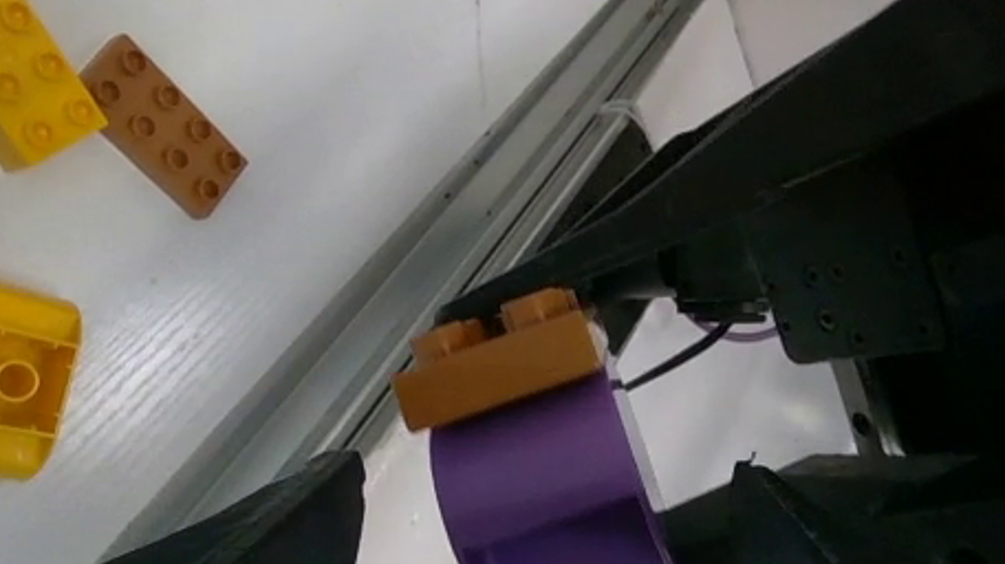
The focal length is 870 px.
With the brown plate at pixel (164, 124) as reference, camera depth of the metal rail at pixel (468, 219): farther.
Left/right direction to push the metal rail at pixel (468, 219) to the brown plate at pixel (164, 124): left.
